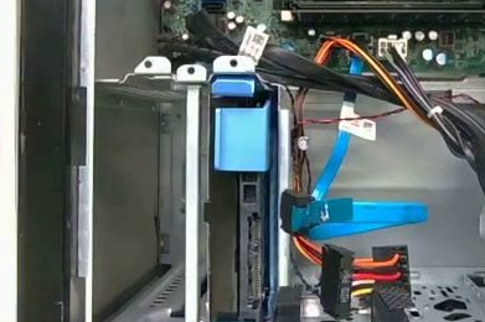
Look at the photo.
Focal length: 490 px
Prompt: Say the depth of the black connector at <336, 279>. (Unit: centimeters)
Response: 17.8 centimeters

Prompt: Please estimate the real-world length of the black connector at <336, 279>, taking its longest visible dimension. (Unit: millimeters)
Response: 25 millimeters

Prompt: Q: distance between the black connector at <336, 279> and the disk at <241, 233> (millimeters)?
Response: 50 millimeters

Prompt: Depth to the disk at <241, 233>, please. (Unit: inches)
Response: 8.2 inches

